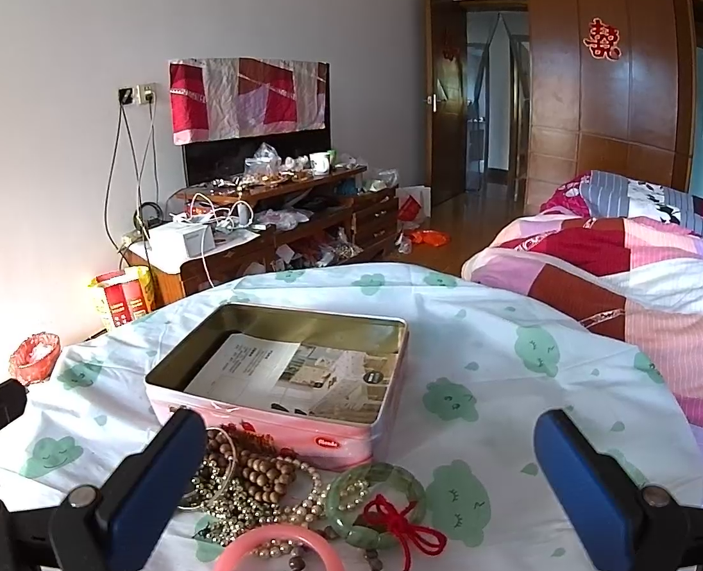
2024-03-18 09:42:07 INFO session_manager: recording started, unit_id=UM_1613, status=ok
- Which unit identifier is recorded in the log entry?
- UM_1613
- What's the range from the camera to the green-cloud-print cloth at pixel (507, 324)?
- Close to 399 mm.
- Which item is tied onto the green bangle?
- A red cord bow
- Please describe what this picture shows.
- Two gripper jaws are positioned over a table with a cloud-print cloth, an open pink tin and a pile of beads and bangles, in a bedroom with a cluttered television stand and a bed.
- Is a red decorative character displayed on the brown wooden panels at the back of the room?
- Yes, it is.
